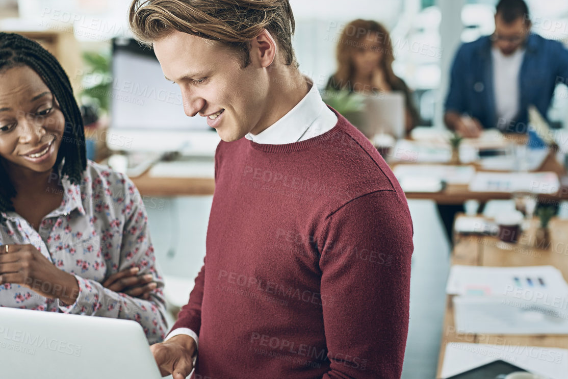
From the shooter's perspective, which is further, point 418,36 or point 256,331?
point 418,36

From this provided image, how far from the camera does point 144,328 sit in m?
1.57

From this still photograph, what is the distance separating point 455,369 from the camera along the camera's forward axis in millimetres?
1895

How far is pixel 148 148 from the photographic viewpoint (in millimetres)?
3675

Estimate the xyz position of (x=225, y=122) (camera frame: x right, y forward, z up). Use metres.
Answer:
(-0.09, 1.16, 0.10)

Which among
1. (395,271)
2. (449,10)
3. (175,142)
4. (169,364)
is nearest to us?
(395,271)

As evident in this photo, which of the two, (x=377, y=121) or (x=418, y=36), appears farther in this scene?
(x=418, y=36)

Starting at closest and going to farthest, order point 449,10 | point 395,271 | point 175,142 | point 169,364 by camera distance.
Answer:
point 395,271
point 169,364
point 175,142
point 449,10

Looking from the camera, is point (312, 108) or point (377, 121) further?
point (377, 121)

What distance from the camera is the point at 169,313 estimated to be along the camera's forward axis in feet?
10.1

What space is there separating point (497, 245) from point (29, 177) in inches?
72.1

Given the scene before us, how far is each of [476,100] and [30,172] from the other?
3.16 m

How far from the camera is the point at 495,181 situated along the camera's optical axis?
340cm

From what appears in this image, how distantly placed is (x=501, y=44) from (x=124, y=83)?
79.1 inches

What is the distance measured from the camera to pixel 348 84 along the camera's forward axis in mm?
4230

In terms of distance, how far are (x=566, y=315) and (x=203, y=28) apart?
5.19 ft

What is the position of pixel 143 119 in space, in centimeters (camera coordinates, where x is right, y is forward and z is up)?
(-65, 355, 33)

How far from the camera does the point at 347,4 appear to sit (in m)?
6.31

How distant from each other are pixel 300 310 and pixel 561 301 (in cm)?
138

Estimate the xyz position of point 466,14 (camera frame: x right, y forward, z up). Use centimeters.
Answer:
(147, 609, 141)

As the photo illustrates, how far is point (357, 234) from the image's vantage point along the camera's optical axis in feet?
3.44

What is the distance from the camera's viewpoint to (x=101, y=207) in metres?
1.56

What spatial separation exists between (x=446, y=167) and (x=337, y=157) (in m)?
2.66
